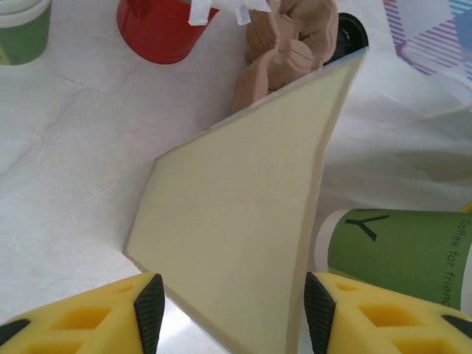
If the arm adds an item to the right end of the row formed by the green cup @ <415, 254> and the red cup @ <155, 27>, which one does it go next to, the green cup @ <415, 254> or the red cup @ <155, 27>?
the green cup
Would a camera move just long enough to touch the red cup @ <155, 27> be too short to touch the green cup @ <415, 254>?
no
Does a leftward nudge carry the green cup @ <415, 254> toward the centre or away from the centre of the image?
toward the centre
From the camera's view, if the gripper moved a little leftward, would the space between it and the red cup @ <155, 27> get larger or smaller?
smaller
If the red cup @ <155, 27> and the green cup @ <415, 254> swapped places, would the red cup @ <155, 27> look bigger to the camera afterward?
yes
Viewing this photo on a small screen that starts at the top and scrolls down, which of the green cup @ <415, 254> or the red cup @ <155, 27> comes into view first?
the red cup
